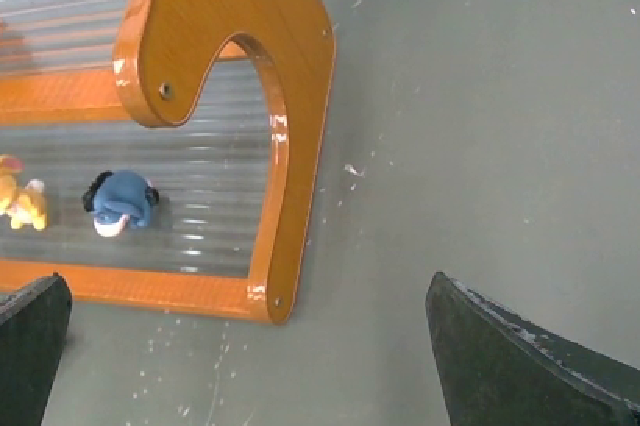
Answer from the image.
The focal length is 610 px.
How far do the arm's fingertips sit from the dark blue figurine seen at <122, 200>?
About 21.4 cm from the dark blue figurine seen at <122, 200>.

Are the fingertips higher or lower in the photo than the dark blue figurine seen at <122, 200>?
In the photo, the fingertips appear lower than the dark blue figurine seen at <122, 200>.

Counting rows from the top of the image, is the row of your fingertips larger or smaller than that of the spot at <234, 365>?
The row number is smaller for the fingertips.

